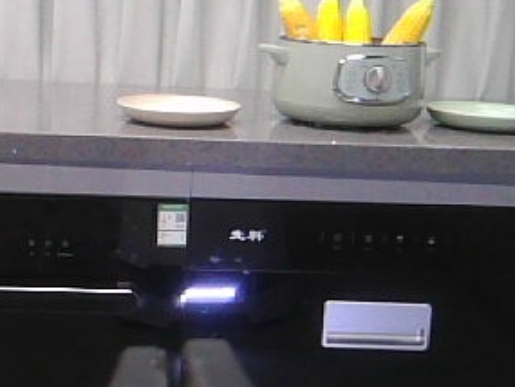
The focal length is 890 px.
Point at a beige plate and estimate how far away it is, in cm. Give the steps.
Location: (176, 111)
Edges: (119, 108), (235, 114)
Apparent size = √((235 - 119)² + (114 - 108)²) = 116 px
Real size ≈ 17.5 cm
Distance from the camera = focal length · real size / apparent size = 890 · 17.5 / 116 = 134.3 cm
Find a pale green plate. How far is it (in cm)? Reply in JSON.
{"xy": [488, 118], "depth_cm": 139.5}
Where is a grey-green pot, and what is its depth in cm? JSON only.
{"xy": [346, 84], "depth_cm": 133.5}
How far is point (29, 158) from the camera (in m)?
1.251
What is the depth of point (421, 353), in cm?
135.4
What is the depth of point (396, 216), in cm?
130.4
